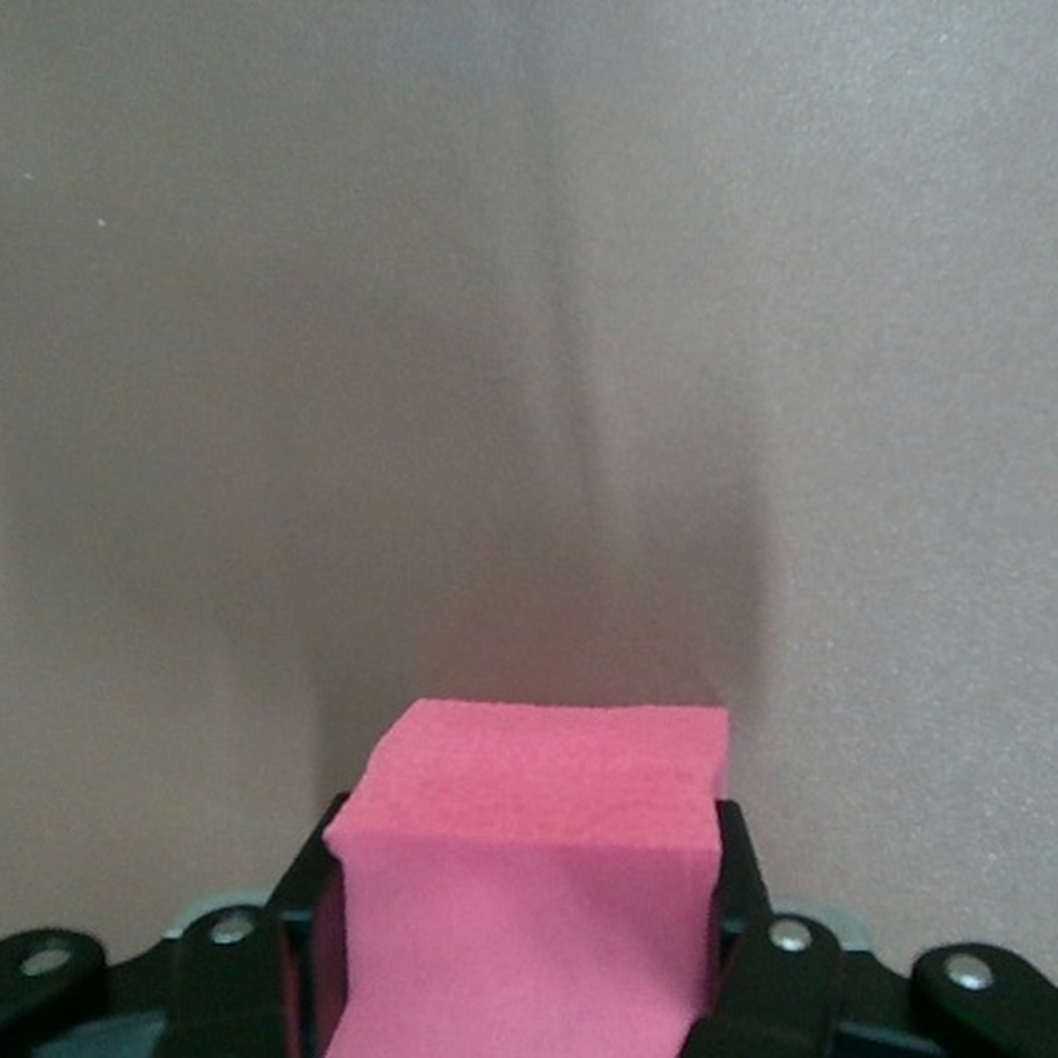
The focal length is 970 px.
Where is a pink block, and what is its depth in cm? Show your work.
Location: (526, 851)
Opposite edges: (346, 900), (709, 910)
Apparent size = √((709 - 346)² + (910 - 900)²) = 363 px
Actual size ≈ 4.8 cm
Depth = focal length × actual size / apparent size = 970 × 4.8 / 363 = 12.8 cm
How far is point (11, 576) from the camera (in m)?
0.193
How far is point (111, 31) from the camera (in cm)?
18.0
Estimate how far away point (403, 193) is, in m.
0.177
